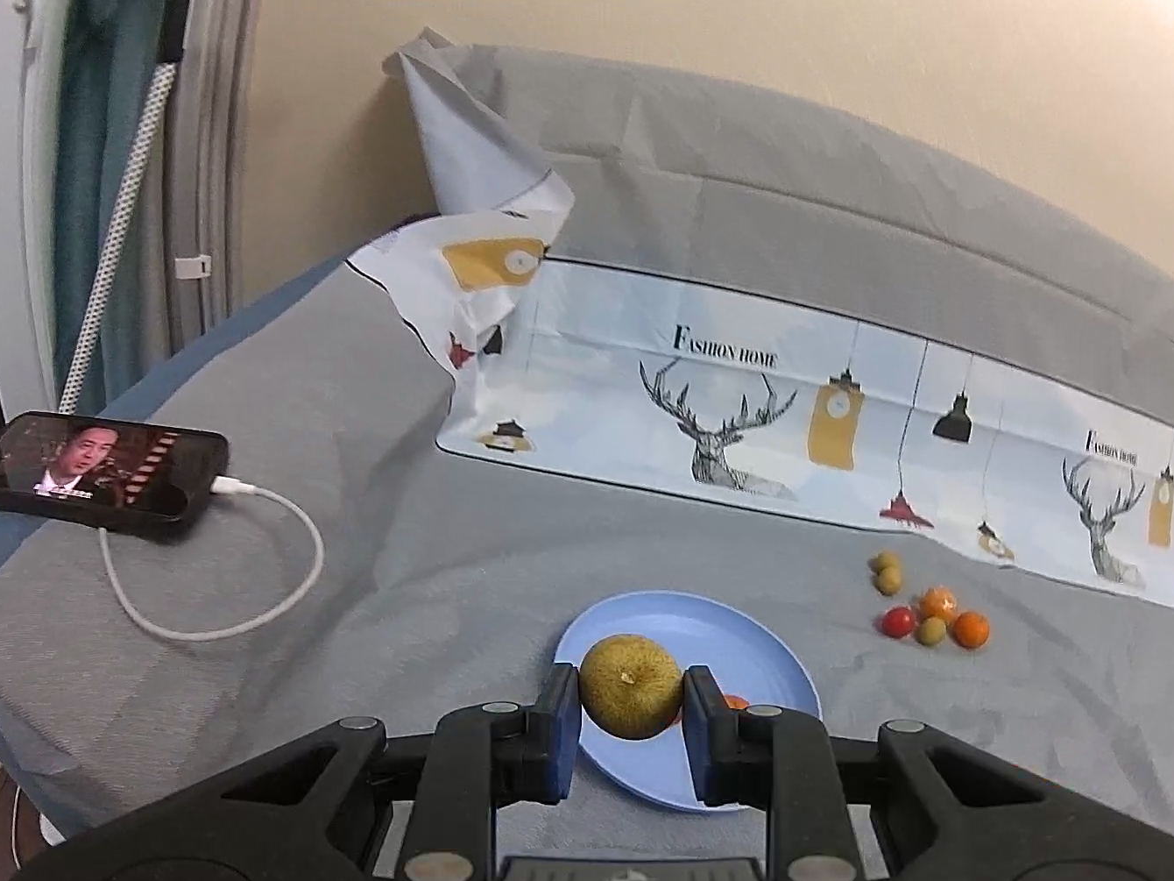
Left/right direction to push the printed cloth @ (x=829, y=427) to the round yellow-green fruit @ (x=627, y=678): left.
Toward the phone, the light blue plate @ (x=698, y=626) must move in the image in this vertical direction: up.
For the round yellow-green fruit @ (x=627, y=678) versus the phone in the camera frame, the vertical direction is down.
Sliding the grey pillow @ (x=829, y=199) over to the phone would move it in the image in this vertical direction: down.
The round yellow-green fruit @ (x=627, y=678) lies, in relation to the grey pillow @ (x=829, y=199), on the left side of it in the image.
